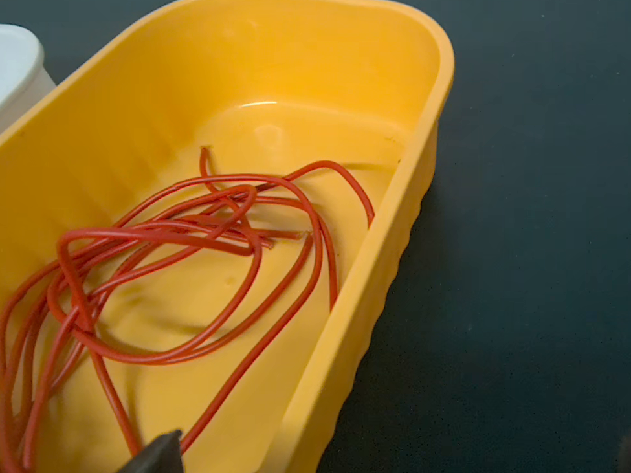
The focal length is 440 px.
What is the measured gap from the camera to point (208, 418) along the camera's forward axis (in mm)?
173

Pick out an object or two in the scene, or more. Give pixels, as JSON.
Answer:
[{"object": "red cable", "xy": [161, 266]}, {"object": "orange bin", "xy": [364, 306]}]

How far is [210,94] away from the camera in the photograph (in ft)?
0.795

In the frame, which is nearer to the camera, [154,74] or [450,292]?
[450,292]

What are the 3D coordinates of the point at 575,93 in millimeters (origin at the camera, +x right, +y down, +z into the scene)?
(148, -76, 221)

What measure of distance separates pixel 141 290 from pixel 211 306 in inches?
1.41

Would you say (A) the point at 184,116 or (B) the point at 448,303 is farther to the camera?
(A) the point at 184,116

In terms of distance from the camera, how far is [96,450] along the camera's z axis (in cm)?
18.2

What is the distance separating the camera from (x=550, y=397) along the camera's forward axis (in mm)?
146

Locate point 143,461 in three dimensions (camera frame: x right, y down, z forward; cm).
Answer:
(-3.0, 3.9, 9.2)

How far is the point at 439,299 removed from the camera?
0.178 meters

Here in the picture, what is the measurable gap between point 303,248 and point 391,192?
8.0 centimetres

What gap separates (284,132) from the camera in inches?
9.79

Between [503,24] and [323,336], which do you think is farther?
[503,24]

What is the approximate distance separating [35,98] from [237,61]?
0.287ft

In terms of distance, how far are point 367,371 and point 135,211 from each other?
0.132 meters

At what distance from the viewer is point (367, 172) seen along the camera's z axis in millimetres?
220

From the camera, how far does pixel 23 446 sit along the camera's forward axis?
0.586 ft
